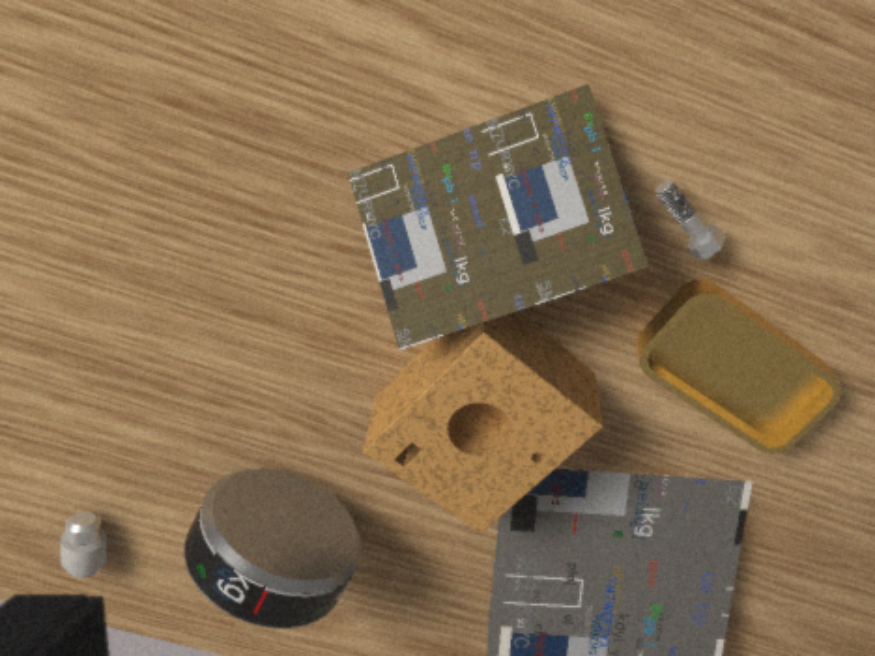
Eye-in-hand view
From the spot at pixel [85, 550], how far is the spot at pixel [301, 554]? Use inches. 5
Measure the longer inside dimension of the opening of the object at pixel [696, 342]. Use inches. 4
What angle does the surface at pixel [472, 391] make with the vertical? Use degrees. 90
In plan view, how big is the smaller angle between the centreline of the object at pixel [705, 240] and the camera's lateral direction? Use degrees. 49
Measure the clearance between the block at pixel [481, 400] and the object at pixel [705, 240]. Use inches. 3
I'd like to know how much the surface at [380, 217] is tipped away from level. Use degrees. 35
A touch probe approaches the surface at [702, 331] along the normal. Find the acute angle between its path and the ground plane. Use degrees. 90
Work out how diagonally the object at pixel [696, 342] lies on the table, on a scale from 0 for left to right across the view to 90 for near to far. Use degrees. 34
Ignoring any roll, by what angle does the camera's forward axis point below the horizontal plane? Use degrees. 62
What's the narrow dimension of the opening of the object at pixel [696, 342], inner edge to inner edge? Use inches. 2
